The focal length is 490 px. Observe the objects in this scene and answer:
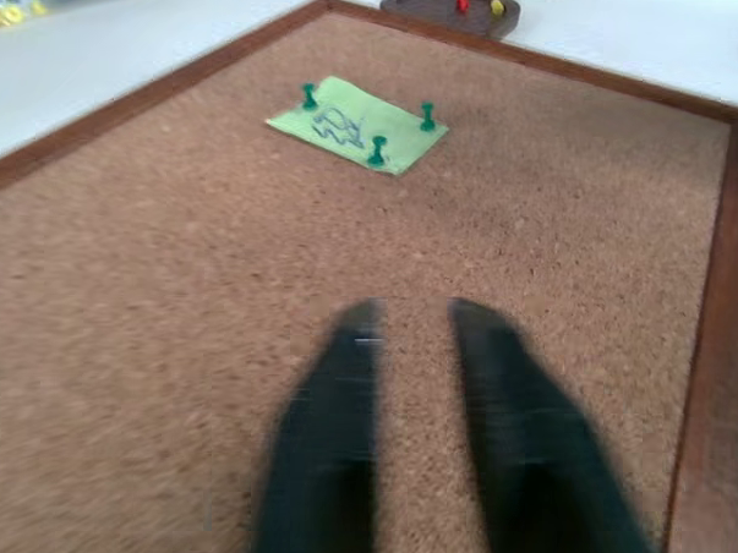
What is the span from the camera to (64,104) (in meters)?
0.250

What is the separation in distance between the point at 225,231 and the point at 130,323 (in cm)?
5.0

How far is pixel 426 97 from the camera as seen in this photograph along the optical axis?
0.259 meters

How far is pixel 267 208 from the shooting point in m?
0.196

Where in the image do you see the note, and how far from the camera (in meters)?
(355, 124), 0.238 meters

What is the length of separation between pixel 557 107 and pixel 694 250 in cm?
11.0

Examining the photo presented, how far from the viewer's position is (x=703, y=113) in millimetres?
258

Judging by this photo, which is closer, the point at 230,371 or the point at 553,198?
the point at 230,371

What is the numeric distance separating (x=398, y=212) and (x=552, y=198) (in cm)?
6.8

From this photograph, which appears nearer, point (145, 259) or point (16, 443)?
point (16, 443)

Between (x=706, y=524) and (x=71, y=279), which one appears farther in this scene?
(x=71, y=279)

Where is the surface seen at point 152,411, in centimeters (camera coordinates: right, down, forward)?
(-6.1, 3.8, 13.6)

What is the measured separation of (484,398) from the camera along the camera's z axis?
0.069m

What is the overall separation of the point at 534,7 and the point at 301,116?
23.9 centimetres

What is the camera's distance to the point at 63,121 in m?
0.238

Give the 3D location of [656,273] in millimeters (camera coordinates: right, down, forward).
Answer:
(108, -1, 181)

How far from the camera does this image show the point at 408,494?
0.125 meters

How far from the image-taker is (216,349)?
151 millimetres

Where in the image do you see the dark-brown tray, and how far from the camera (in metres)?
[436, 21], 0.328 metres
